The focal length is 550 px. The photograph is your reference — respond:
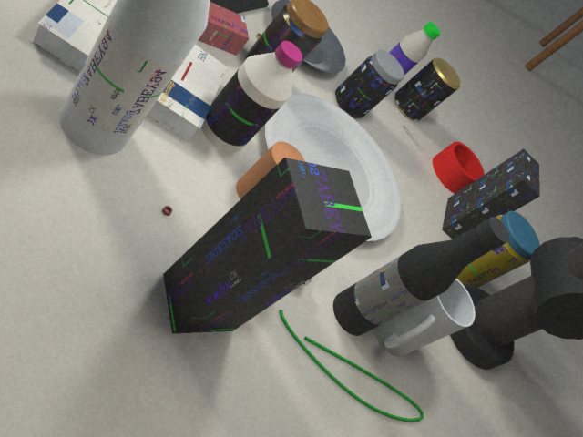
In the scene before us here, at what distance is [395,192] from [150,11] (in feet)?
1.74

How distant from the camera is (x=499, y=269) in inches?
32.80

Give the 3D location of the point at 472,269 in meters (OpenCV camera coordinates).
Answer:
(0.284, 0.081, 0.852)

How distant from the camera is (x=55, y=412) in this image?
1.442 feet

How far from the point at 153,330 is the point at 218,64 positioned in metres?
0.39

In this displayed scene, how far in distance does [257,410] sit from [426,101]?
0.71 meters

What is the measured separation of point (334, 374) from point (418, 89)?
0.61m

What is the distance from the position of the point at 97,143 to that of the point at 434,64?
2.215 ft

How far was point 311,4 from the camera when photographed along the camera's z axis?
2.592ft

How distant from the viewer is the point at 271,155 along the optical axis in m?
0.64

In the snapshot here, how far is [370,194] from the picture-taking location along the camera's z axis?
2.813 ft

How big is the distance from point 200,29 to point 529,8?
2.20 meters

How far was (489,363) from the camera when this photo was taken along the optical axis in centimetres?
79.1

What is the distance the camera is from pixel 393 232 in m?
0.85

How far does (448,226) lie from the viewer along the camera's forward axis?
0.93m

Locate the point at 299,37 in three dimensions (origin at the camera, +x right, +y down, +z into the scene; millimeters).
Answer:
(11, -254, 765)

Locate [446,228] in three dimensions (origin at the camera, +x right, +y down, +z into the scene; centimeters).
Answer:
(26.8, 1.7, 93.8)

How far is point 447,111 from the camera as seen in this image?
121.5cm
